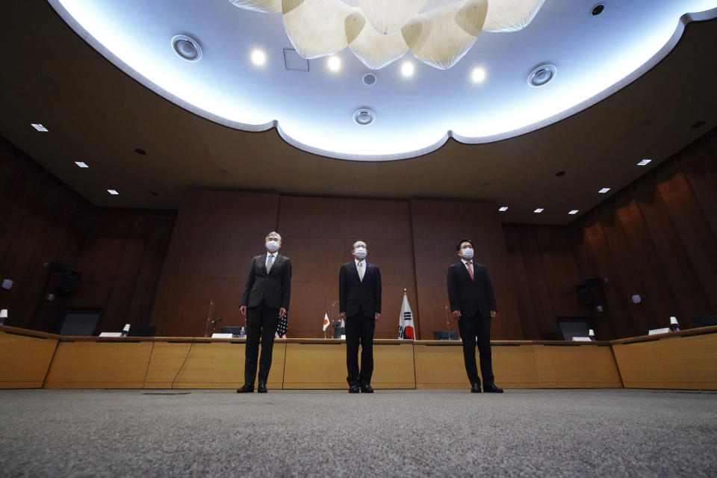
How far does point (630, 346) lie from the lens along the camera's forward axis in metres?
4.68

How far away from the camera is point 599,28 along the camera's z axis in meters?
4.54

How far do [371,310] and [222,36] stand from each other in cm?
442

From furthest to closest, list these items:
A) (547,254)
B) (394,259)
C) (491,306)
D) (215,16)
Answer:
(547,254) → (394,259) → (215,16) → (491,306)

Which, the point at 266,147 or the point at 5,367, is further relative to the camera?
the point at 266,147

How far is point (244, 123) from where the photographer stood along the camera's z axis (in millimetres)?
5652

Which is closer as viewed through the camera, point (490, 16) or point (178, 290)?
point (490, 16)

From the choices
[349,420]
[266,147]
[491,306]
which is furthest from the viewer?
[266,147]

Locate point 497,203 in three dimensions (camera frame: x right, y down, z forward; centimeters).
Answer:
(343, -88, 809)

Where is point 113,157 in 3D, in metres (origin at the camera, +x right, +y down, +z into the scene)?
(-4.82, -1.61, 6.41)

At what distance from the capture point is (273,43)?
476 cm

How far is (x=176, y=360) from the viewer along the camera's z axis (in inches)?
168

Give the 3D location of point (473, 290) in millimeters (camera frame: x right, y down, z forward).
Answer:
(1152, 514, 3281)

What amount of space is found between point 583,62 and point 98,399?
6917mm

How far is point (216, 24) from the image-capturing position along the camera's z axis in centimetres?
451

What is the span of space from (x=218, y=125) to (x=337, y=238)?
130 inches

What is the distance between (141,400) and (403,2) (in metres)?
3.98

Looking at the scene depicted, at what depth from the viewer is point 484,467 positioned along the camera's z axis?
1.79 feet

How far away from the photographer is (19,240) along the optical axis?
632cm

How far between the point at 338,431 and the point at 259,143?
19.2ft

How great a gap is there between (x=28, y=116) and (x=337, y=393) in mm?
6818

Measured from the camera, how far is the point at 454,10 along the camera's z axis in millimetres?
3693

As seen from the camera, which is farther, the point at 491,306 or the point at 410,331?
the point at 410,331
